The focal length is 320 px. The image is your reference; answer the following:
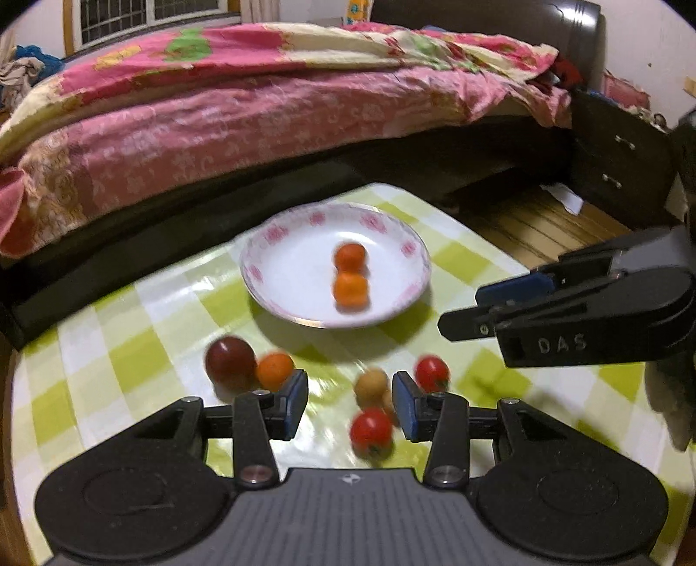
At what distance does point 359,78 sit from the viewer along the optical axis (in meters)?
0.400

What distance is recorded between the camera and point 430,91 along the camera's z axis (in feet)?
1.530

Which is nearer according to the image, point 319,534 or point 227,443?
point 319,534

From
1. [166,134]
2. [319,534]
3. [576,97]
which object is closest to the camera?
[319,534]

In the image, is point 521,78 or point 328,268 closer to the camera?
point 328,268

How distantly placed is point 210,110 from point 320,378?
1.015ft

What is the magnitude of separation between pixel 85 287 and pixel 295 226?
0.254m

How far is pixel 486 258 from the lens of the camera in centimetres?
35.9

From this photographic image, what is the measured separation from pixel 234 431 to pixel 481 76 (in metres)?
0.886

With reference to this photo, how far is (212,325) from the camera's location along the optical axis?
0.923 ft

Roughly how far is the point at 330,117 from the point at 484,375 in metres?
0.366

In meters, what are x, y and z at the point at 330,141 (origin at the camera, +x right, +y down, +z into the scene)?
(-0.026, -0.220, 0.407)

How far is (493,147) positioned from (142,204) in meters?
0.787

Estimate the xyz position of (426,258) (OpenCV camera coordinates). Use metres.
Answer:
(0.074, -0.041, 0.304)

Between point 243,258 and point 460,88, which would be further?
point 460,88

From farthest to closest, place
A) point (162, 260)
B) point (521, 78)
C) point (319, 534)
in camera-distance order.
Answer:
1. point (521, 78)
2. point (162, 260)
3. point (319, 534)

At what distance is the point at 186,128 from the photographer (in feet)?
0.928

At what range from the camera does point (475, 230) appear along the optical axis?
879 mm

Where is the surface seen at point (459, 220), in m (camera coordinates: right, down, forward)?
(0.331, -0.243, 0.915)

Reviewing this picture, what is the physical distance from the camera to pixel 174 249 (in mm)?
330

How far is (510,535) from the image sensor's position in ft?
0.128

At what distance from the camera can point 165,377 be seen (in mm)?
238

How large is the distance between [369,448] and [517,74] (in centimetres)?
124.1
